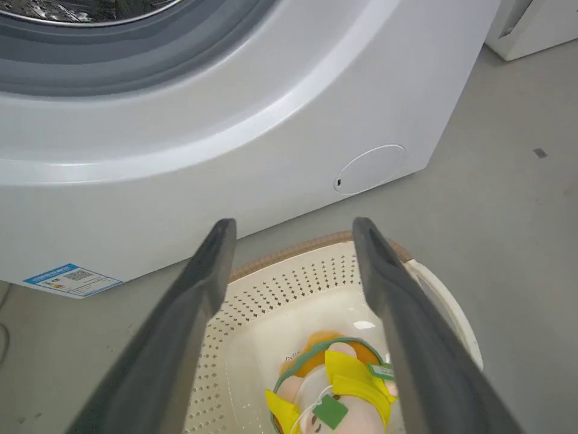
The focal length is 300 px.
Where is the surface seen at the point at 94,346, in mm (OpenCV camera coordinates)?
(-310, 206, 474)

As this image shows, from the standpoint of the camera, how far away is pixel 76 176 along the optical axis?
27.4 cm

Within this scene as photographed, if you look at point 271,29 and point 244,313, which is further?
point 244,313

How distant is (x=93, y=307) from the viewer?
502 mm

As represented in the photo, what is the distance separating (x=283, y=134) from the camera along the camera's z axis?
0.30 meters

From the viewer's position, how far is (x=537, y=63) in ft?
1.91

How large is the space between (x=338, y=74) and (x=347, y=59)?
1.4 centimetres

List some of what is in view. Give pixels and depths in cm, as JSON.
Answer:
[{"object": "plush toy", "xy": [333, 385], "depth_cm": 26.2}]

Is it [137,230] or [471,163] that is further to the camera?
[471,163]

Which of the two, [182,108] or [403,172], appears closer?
[182,108]

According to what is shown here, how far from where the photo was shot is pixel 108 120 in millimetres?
255

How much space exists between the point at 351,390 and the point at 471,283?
27.9 centimetres

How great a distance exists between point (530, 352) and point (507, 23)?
599mm

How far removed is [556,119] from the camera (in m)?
0.52

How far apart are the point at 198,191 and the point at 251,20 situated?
0.19 meters

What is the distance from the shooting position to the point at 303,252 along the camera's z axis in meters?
0.33

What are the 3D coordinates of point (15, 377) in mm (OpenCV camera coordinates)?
(-446, 260, 475)

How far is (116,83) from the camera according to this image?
0.23 metres
